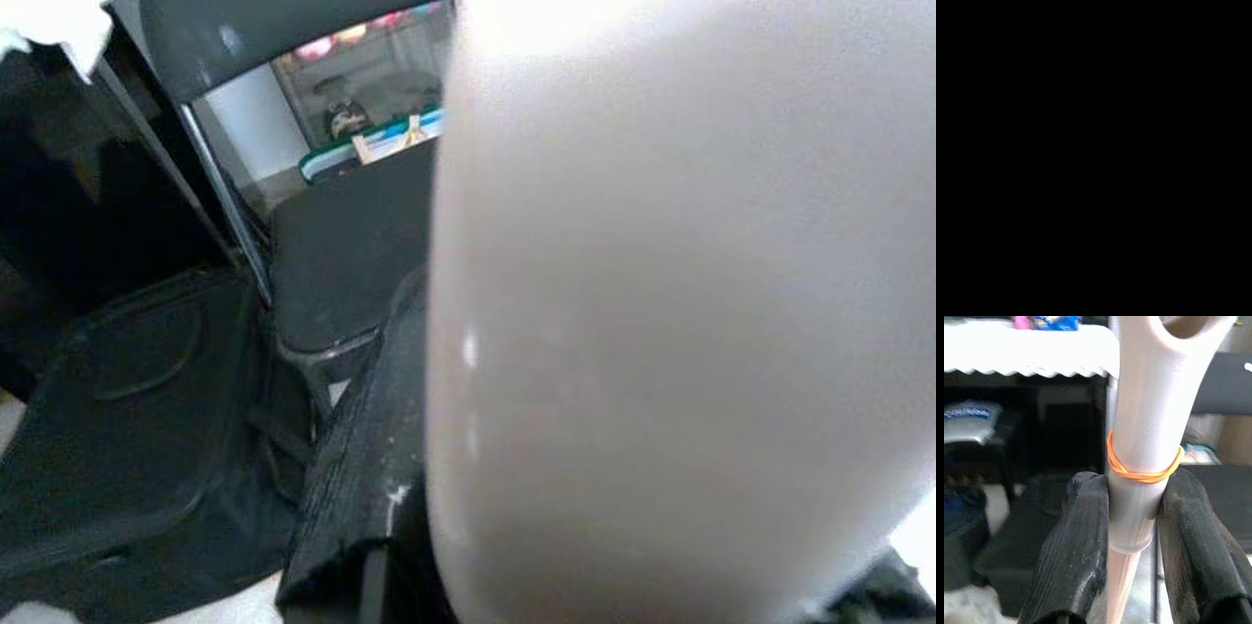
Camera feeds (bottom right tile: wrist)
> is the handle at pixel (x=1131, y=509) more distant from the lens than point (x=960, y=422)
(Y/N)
N
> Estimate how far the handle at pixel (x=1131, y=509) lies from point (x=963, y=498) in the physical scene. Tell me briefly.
The distance separating point (x=963, y=498) and the handle at pixel (x=1131, y=509) is roughly 37.5 inches.
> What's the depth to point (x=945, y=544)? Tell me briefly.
The camera is separated from point (x=945, y=544) by 31.7 inches.
